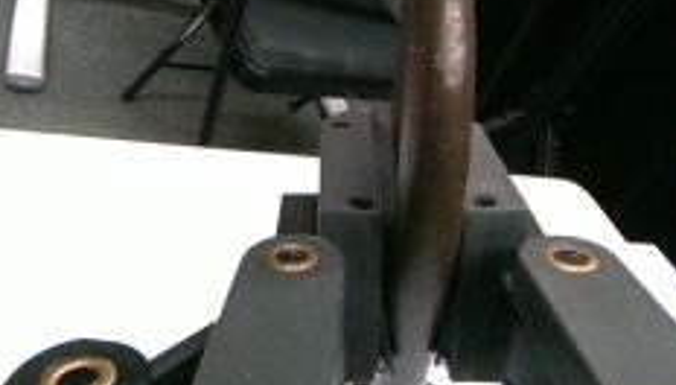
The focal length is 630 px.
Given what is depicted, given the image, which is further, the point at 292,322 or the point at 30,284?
the point at 30,284

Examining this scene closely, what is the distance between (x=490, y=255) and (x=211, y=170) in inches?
14.23

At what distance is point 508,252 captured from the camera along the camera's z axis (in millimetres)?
84

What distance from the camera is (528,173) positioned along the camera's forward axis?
5.004 ft

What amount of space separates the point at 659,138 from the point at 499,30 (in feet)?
1.332

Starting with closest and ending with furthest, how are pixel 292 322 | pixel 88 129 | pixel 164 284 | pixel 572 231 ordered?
pixel 292 322 < pixel 164 284 < pixel 572 231 < pixel 88 129

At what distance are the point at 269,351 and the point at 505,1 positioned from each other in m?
1.389

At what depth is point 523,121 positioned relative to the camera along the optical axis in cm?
145.5

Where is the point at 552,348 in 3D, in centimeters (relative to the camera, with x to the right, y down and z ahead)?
(2.3, 1.7, 6.8)

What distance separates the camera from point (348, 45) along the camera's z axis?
105.5 centimetres

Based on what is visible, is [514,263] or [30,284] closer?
[514,263]

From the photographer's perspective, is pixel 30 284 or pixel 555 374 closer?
pixel 555 374

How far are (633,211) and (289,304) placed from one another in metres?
1.400

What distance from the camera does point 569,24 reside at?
4.375 feet

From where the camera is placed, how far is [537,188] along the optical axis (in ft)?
1.897

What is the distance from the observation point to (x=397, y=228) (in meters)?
0.083

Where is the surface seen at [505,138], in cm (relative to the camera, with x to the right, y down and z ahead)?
(40.5, -13.0, 151.0)

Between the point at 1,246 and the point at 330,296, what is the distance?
284 millimetres

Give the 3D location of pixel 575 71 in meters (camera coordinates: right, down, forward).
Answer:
(0.511, -0.260, 1.332)

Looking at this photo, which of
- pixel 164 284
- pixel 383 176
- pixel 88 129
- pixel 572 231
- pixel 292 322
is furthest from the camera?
pixel 88 129

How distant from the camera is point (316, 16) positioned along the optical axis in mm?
1082

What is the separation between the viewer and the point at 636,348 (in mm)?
61
